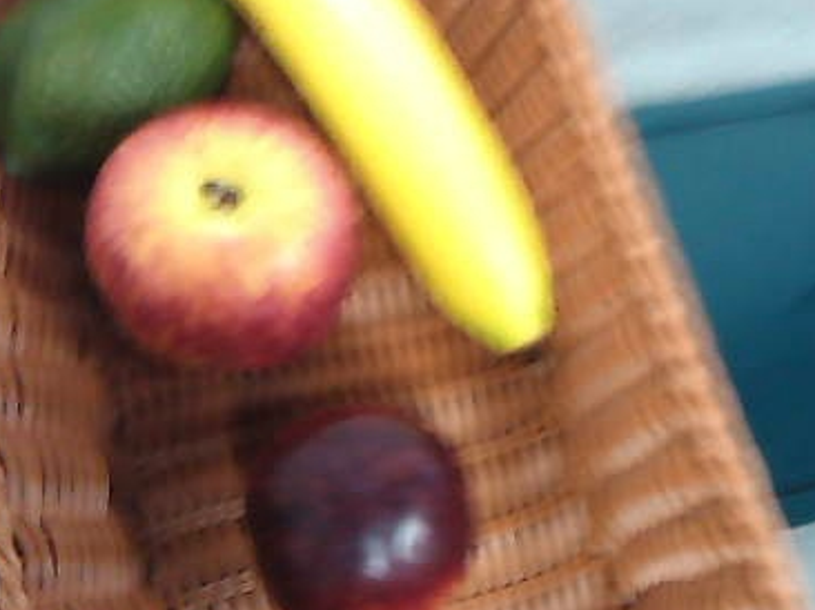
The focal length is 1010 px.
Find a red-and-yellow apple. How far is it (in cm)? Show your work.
Location: (221, 230)
Edges: (88, 217), (358, 250)
Apparent span = sqrt((358 - 88)^2 + (250 - 217)^2) = 272 px
Real span: about 6.7 cm
Distance = focal length * real span / apparent span = 1010 * 6.7 / 272 = 24.9 cm
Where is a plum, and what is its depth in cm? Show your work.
Location: (361, 522)
Edges: (246, 522), (473, 522)
Apparent span = 473 - 246 = 227 px
Real span: about 5.9 cm
Distance = focal length * real span / apparent span = 1010 * 5.9 / 227 = 26.3 cm
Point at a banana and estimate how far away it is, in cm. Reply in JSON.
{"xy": [361, 87], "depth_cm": 28.3}
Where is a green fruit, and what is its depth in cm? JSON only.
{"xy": [107, 43], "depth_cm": 27.2}
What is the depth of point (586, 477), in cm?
31.6
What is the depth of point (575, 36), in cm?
30.5
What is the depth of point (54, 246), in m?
0.291
